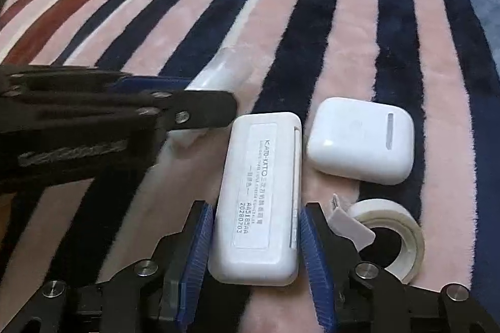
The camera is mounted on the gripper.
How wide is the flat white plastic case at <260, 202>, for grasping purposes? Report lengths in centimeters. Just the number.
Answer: 3.4
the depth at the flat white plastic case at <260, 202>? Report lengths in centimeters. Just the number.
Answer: 12.4
